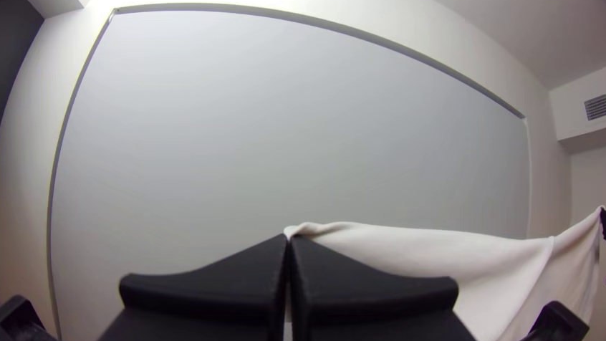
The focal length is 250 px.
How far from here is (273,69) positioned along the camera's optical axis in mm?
615

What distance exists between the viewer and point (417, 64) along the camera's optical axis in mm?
691

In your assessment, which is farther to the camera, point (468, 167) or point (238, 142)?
point (468, 167)

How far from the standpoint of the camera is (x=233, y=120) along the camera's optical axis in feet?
1.905

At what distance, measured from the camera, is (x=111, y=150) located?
520mm

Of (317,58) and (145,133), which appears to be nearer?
(145,133)

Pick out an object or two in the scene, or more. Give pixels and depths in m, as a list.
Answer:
- large pale grey panel [282,122]: 0.597 m

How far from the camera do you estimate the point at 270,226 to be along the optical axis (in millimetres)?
557

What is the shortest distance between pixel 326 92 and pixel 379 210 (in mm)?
330

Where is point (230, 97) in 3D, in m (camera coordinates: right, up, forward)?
(-0.182, 0.187, 0.587)

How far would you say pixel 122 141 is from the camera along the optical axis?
0.528 metres

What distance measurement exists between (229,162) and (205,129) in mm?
106

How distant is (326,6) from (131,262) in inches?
36.96

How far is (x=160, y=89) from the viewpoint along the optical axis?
56.2 cm

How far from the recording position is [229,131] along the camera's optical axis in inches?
22.66

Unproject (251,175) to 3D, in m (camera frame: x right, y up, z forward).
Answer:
(-0.121, -0.011, 0.569)

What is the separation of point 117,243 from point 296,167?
51.9cm

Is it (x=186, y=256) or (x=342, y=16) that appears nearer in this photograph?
(x=186, y=256)
